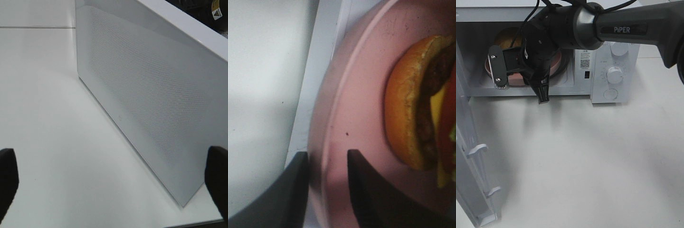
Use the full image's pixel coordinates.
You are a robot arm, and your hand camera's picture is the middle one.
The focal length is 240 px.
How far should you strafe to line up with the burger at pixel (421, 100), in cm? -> Probably 6.9 cm to the right.
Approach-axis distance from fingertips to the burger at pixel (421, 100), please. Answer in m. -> Roughly 0.058 m.
